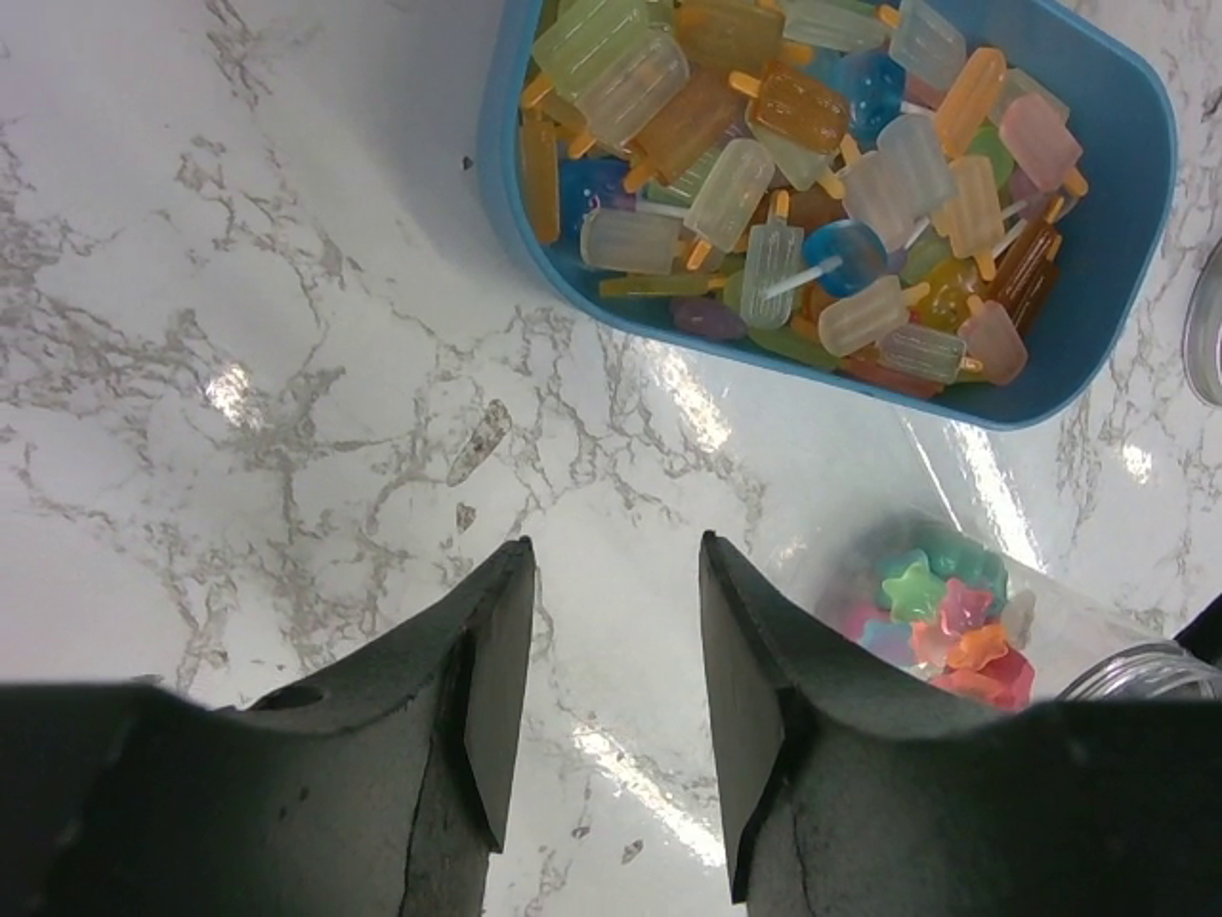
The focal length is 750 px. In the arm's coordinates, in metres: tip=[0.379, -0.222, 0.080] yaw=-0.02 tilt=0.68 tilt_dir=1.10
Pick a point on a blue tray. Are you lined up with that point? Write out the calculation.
Blue tray: at (1114, 90)
Where the gripper would land, going straight down: (535, 464)
Gap right in the picture: about 0.155 m
Gap up in the picture: about 0.100 m
Picture right, in the arm's axes = (cos(yaw), sin(yaw)) = (cos(-0.02), sin(-0.02)) = (1.000, -0.020)
Picture up, in the arm's axes = (-sin(yaw), cos(yaw)) = (0.020, 1.000)
Move = gap right * picture right + gap up * picture up = 0.155 * (1.000, -0.020) + 0.100 * (0.020, 1.000) = (0.157, 0.097) m
New position = tip + move = (0.379, -0.222) + (0.157, 0.097) = (0.536, -0.125) m
Distance to move = sqrt(0.157^2 + 0.097^2) = 0.185 m
Lined up (within 0.02 m)? 0.185 >= 0.02, so no
